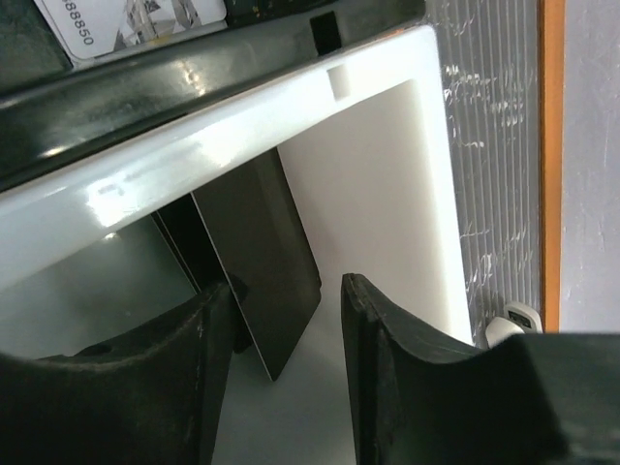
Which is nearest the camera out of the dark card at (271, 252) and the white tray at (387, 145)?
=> white tray
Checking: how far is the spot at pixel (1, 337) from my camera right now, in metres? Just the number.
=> 0.114
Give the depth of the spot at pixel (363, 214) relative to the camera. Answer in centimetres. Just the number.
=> 13.6
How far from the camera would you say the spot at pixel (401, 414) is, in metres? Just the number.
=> 0.065
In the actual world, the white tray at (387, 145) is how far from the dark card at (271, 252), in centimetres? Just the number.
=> 6.9
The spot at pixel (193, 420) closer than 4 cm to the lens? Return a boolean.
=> false
